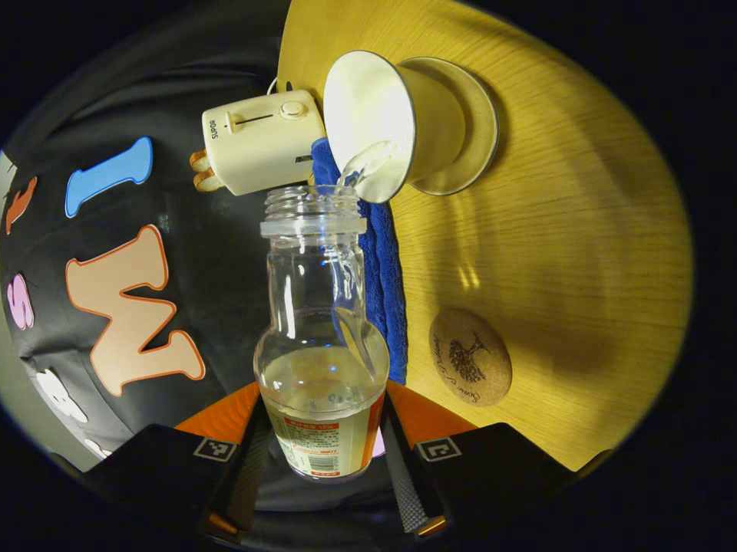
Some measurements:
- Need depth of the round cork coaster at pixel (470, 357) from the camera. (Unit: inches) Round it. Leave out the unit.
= 7
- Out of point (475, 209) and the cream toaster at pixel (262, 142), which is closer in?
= point (475, 209)
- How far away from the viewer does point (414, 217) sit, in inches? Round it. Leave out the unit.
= 8
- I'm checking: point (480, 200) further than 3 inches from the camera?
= Yep
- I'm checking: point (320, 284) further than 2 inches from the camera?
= Yep
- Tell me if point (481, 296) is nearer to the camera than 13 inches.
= Yep
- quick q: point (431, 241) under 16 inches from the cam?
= Yep
